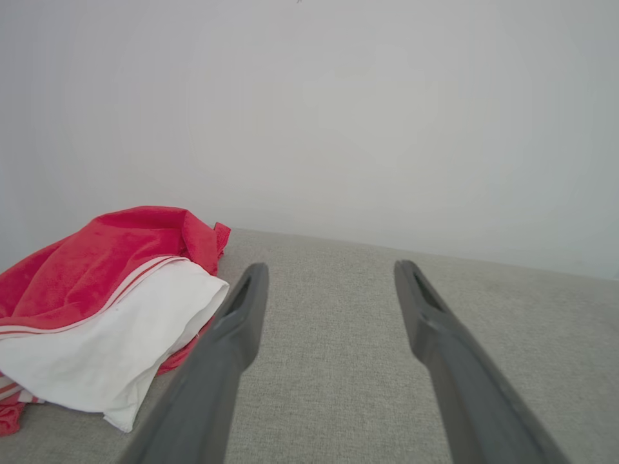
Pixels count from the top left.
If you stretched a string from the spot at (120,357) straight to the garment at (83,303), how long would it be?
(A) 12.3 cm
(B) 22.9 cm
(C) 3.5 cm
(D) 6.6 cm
(D)
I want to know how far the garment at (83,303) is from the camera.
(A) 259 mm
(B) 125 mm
(A)
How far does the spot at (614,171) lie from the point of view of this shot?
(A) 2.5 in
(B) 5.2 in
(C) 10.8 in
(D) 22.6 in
(D)
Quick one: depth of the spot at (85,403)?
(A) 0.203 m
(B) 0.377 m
(A)
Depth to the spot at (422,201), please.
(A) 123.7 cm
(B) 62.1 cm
(B)
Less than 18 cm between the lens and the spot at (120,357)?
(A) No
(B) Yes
(A)
